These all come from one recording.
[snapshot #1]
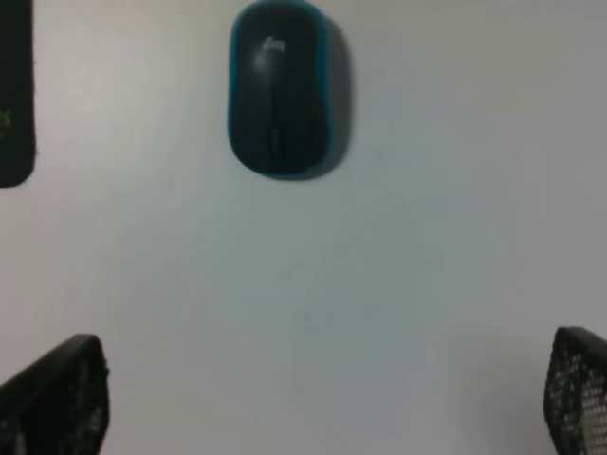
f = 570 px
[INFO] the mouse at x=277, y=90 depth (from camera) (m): 0.29
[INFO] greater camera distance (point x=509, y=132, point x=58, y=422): point x=509, y=132
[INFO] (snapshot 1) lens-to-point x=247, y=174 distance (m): 0.34
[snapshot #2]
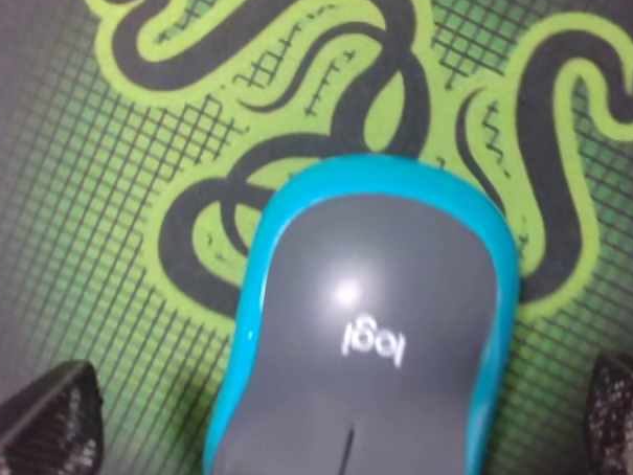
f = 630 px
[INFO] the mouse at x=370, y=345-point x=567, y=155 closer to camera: mouse at x=370, y=345
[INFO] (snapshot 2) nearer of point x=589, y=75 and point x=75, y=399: point x=75, y=399
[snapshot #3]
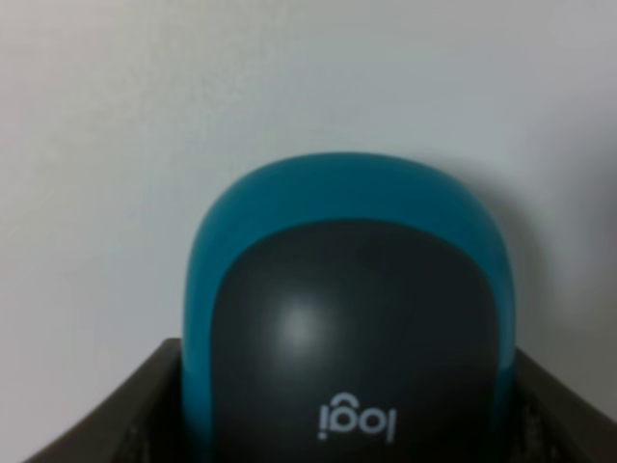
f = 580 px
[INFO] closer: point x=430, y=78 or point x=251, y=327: point x=251, y=327
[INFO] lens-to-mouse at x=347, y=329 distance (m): 0.08
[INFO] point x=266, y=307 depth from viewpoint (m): 0.09
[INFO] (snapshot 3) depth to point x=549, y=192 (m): 0.14
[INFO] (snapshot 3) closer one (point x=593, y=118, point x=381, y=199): point x=381, y=199
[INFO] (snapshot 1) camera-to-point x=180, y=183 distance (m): 0.34
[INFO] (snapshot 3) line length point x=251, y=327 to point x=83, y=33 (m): 0.08
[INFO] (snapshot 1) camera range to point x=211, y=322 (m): 0.34
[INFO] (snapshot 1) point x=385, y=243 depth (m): 0.33
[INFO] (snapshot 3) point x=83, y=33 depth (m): 0.12
